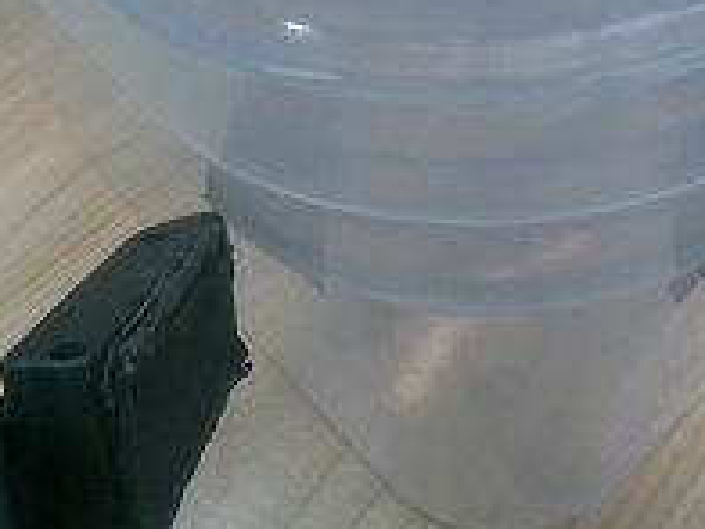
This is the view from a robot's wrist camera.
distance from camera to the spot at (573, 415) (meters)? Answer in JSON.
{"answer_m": 0.14}

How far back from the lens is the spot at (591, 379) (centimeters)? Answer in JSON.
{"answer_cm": 14}

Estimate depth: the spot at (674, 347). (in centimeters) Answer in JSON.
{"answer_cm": 14}

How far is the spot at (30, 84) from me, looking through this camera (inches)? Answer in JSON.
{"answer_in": 9}

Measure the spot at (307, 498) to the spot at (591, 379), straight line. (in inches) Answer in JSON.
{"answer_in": 2}

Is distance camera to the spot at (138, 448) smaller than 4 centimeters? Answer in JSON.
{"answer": false}

